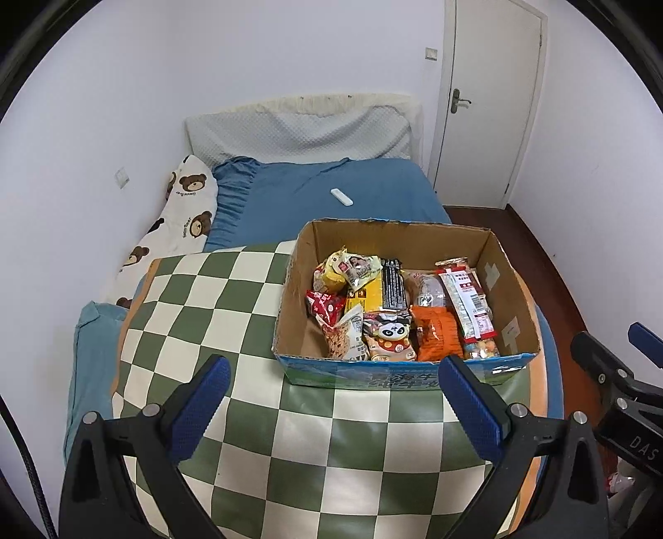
1. Next, the distance between pixel (156, 274) and pixel (523, 316). Use inches.
28.5 inches.
2. How far away does pixel (383, 141) sit from the point where this was shot? Use inches.
55.7 inches.
3. From where the camera is, is pixel (156, 302) the more distant one compared to pixel (279, 88)?
No.
